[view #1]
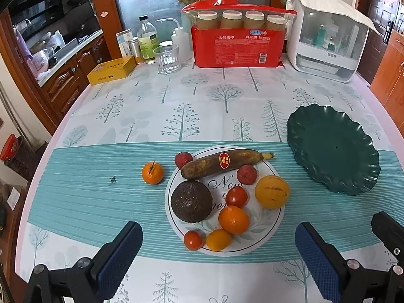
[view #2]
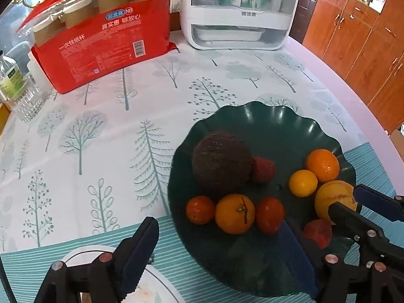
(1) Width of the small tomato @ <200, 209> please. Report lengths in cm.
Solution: 2.9
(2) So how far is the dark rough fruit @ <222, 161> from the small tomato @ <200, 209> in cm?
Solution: 4.9
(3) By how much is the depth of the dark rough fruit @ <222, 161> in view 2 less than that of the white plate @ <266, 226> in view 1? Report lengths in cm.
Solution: 11.0
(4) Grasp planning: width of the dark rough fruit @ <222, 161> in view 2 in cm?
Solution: 5.9
